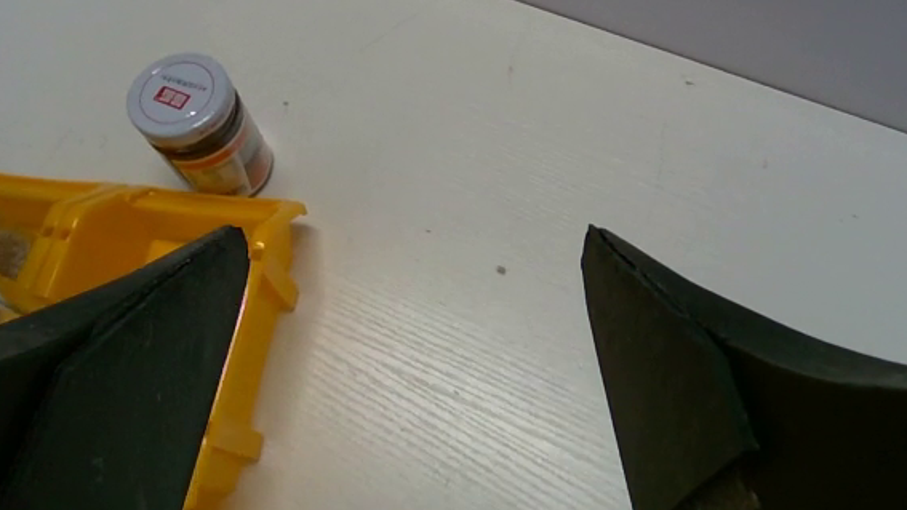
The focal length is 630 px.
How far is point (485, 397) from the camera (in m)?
0.371
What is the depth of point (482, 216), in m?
0.427
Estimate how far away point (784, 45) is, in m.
0.432
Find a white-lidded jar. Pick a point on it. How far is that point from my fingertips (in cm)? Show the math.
Where the fingertips would meet: pixel (413, 242), depth ≈ 14.9 cm
White-lidded jar: pixel (186, 106), depth ≈ 36.5 cm
Forward = object depth - fingertip depth = 36.5 - 14.9 = 21.6 cm
Right of the fingertips ≈ -14.2 cm
Down from the fingertips ≈ -5.5 cm
Distance = √(forward² + right² + down²) = √(21.6² + (-14.2)² + (-5.5)²) = 26.4 cm
